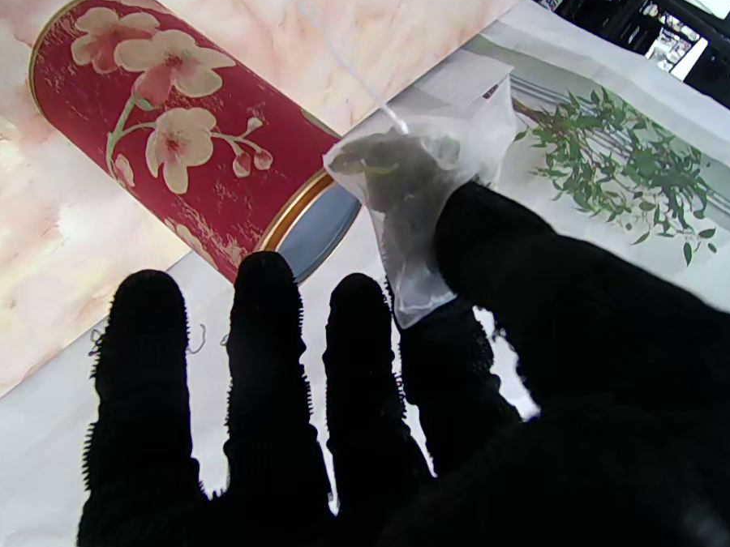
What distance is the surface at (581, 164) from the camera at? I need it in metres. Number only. 0.670
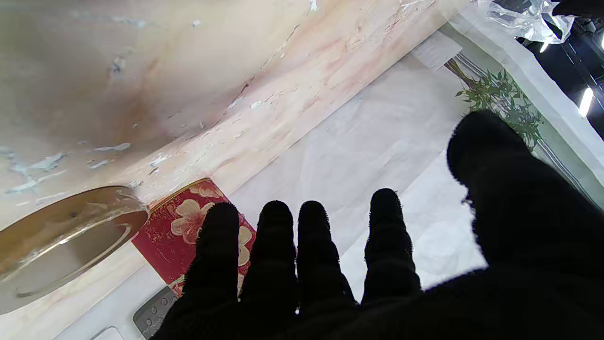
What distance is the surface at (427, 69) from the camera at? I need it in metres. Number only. 0.805
